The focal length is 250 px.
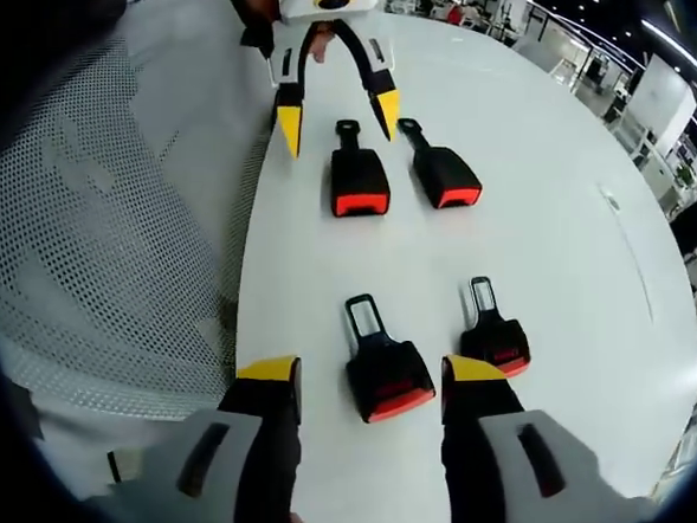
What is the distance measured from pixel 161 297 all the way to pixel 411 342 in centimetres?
17.8

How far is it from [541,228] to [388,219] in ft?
0.64

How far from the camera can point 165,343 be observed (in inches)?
4.96

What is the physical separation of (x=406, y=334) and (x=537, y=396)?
14.5 centimetres

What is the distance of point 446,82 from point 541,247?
40.4cm

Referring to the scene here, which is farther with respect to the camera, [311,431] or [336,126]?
[336,126]

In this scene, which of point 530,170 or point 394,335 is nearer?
point 394,335

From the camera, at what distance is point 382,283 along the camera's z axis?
0.644 ft

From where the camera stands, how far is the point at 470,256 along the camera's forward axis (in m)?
0.21

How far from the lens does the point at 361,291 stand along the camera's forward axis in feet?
0.63

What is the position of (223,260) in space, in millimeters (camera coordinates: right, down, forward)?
(-111, 0, 203)

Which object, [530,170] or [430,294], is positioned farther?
[530,170]

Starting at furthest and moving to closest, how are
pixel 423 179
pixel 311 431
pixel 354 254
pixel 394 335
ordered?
pixel 423 179 → pixel 354 254 → pixel 394 335 → pixel 311 431

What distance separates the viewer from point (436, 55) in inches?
19.28

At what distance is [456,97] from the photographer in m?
0.37

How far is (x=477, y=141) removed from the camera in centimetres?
30.2

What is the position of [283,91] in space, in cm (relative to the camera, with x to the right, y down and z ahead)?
(-5.8, -14.5, 17.4)

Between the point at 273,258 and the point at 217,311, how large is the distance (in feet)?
0.21

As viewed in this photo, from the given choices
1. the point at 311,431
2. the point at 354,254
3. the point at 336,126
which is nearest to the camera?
the point at 311,431

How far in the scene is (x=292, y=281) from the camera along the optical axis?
0.635 ft

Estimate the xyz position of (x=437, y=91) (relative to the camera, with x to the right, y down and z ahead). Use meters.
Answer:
(0.163, -0.319, 0.370)

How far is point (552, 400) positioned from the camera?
149 mm

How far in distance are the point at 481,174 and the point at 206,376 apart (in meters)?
0.35
